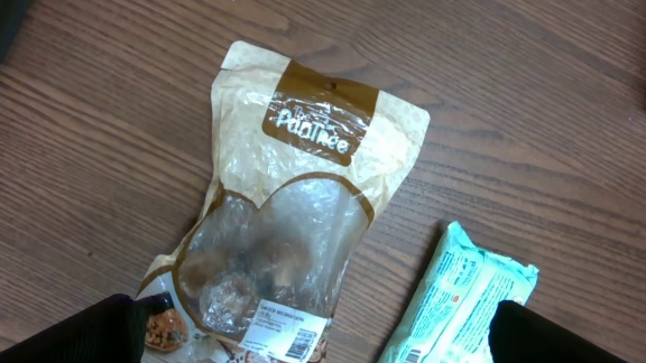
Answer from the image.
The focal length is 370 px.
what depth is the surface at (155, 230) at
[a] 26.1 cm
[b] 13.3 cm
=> [a]
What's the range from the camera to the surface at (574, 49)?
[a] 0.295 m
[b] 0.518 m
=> [a]
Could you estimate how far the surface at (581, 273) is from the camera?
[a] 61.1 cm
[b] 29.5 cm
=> [b]
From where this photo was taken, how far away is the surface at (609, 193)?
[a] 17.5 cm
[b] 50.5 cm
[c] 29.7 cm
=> [c]
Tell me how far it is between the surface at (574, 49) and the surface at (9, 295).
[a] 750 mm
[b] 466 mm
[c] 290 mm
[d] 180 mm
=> [b]
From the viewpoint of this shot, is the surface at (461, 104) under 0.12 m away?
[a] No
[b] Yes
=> [a]
